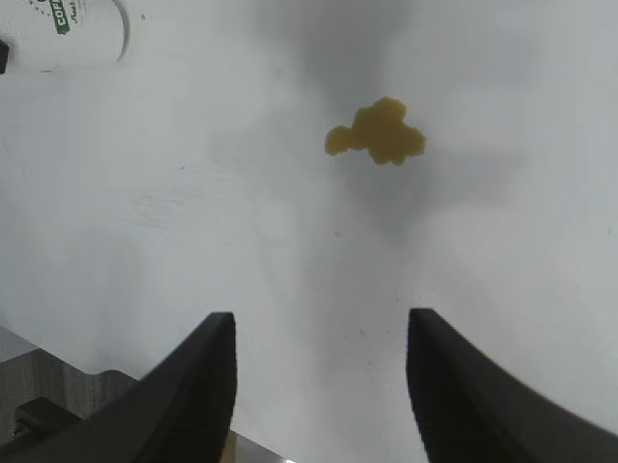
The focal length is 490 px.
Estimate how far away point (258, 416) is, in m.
0.370
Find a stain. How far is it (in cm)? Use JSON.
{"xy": [379, 130], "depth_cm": 30.3}
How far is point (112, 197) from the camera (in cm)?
43.0
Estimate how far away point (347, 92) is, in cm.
31.1
